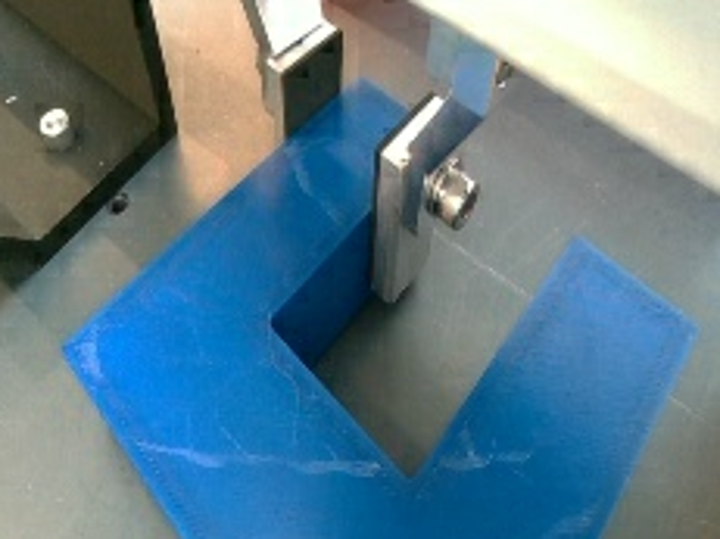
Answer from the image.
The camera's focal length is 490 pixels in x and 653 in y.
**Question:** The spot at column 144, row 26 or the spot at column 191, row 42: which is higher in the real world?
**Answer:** spot at column 144, row 26

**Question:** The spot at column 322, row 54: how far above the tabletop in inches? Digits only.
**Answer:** 1.6

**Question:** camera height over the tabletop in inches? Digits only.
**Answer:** 4.8

